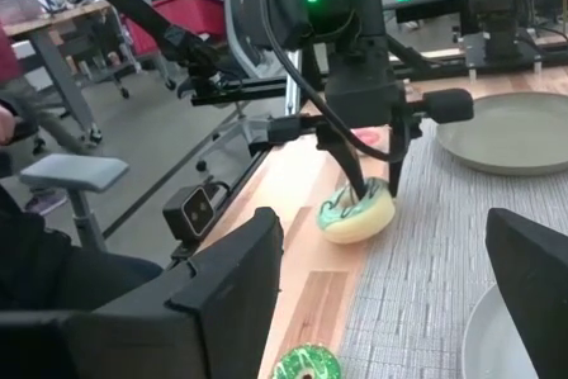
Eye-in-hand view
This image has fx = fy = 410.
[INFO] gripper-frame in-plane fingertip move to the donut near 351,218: left by 0.6 cm, then down by 13.9 cm
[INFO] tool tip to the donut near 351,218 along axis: 24.8 cm
